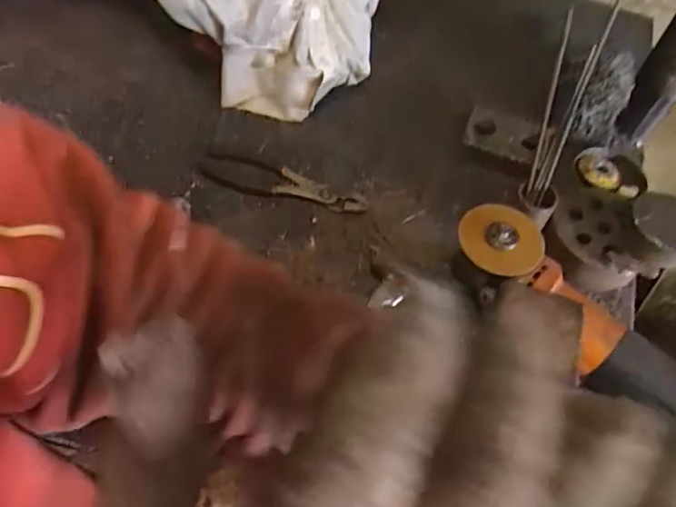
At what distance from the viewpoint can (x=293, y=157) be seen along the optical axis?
24.37 inches

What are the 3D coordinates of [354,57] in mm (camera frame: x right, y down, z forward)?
(19, -226, 604)

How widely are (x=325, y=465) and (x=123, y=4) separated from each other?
0.770 m

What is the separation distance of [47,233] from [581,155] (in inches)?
23.17

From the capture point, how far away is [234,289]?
0.249 metres

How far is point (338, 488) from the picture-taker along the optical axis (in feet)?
0.373

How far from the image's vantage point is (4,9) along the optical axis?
61.7 centimetres

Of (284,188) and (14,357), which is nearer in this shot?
(14,357)

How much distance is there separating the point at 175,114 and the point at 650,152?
0.814 m

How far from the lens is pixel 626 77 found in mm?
603

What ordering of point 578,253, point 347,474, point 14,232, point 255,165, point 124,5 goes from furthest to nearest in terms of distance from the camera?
point 124,5 → point 255,165 → point 578,253 → point 14,232 → point 347,474

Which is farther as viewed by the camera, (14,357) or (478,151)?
(478,151)

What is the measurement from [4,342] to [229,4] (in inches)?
18.79

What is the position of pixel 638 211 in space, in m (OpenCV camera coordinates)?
(0.298, -0.042, 0.520)

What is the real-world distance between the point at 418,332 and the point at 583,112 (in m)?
0.582

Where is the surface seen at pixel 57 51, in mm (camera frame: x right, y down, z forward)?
(-346, -249, 647)

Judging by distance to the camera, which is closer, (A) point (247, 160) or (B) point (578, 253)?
(B) point (578, 253)

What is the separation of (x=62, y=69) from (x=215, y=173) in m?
0.259

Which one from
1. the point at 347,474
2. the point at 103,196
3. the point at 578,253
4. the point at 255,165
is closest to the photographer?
the point at 347,474

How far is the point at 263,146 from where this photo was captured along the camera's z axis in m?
0.617

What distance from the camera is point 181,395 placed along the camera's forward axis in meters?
0.131

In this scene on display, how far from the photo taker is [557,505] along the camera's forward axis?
130 mm

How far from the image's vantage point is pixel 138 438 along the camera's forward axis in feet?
0.430
